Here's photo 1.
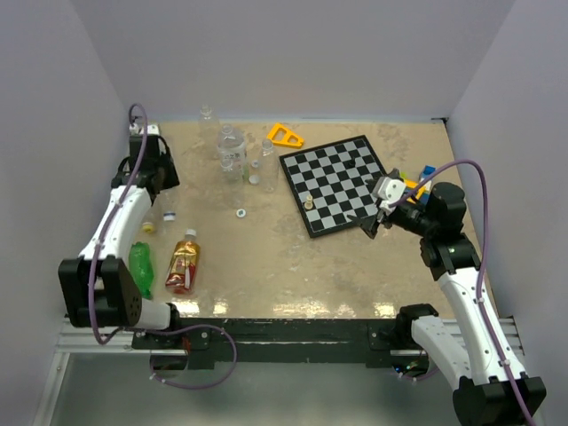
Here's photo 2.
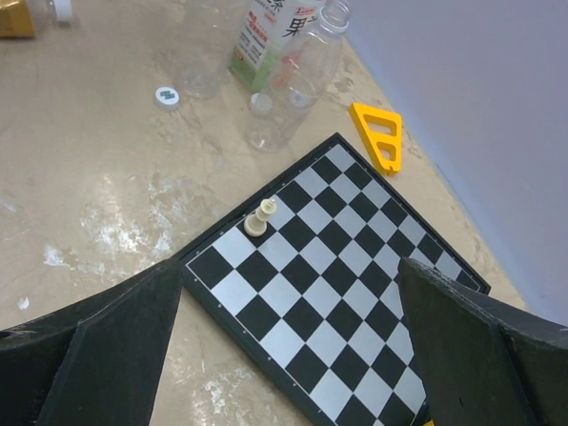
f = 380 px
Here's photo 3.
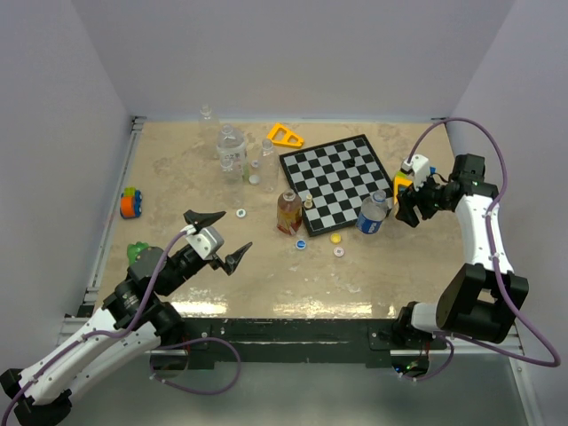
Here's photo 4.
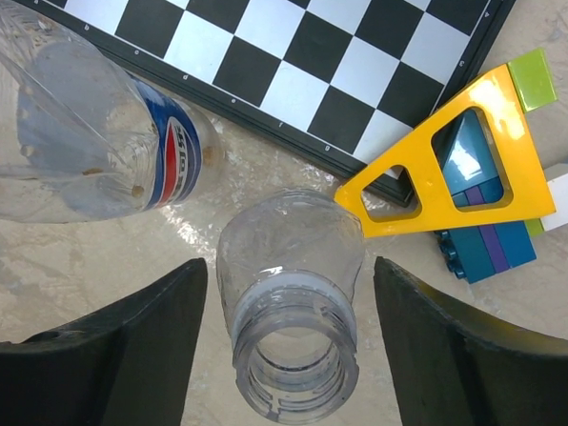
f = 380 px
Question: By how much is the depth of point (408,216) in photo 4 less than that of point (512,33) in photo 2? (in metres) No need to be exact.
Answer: 0.27 meters

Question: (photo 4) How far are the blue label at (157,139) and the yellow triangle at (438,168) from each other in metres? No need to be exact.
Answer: 0.17 meters

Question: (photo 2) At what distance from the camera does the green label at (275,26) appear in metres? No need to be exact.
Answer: 0.46 meters

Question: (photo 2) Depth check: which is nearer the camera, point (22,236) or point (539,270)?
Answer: Point (22,236)

